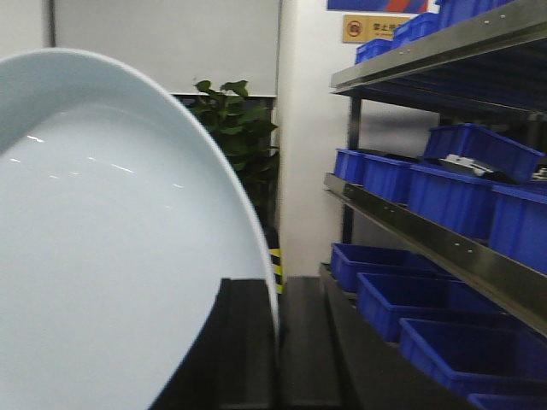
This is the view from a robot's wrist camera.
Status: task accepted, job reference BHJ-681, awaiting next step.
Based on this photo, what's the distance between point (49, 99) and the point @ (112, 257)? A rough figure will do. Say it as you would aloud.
sixty-two millimetres
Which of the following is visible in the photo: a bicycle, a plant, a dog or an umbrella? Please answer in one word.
Plant
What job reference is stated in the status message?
The job reference is BHJ-681.
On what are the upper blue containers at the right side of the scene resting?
On metal shelves
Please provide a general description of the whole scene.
A large, smooth, white curved object fills the left foreground, with a dark, blurred shape beside it at the bottom. Behind them, blue bins are arranged on metal shelves and below them on the right. A leafy green plant and white wall surfaces are visible in the background.
